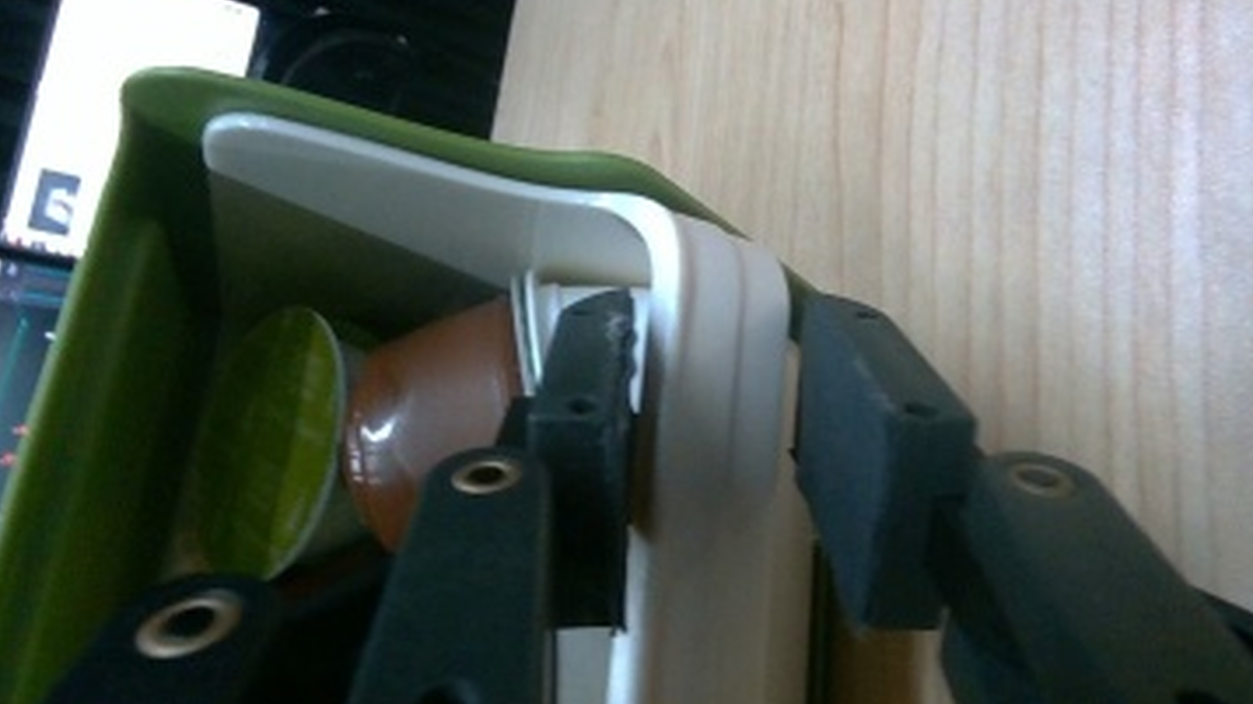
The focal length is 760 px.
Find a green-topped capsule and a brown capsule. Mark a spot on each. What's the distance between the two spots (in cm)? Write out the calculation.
Green-topped capsule: at (267, 439), depth ~ 14.4 cm
Brown capsule: at (428, 418), depth ~ 10.8 cm
Difference across the image ~ 4.2 cm
Depth difference = 14.4 - 10.8 = 3.6 cm
Total distance = sqrt(difference across the image**2 + depth difference**2) = sqrt(4.2**2 + 3.6**2) = 5.5 cm
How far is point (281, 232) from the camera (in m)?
0.114
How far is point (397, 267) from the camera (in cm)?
12.5
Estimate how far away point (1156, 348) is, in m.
0.103
